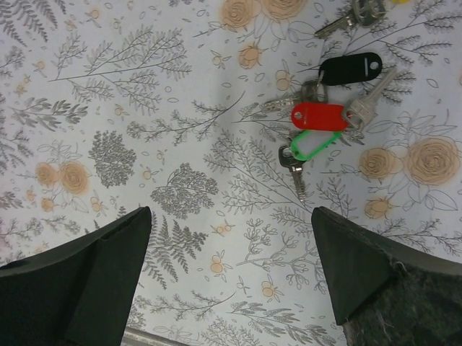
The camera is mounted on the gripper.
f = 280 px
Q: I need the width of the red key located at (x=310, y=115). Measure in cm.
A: 2.2 cm.
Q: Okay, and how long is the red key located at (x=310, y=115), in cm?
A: 4.2 cm.
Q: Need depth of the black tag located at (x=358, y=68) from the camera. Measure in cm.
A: 22.3 cm.
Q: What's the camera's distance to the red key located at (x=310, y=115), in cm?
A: 23.5 cm.
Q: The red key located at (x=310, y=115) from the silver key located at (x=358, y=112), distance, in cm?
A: 3.8 cm.
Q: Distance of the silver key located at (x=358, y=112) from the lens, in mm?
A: 229 mm.
